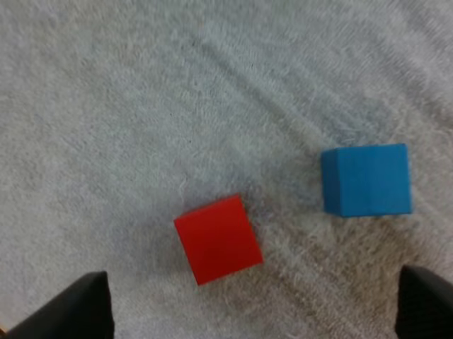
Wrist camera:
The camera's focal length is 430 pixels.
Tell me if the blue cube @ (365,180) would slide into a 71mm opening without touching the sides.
yes

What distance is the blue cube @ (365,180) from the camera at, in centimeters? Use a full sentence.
From the viewpoint of this photo, the blue cube @ (365,180) is 22.9cm away.

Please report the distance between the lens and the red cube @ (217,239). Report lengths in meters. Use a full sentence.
The z-distance from the camera to the red cube @ (217,239) is 0.232m.

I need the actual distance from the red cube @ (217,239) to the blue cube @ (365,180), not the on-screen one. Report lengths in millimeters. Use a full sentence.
The 3D distance between the red cube @ (217,239) and the blue cube @ (365,180) comes to 85mm.

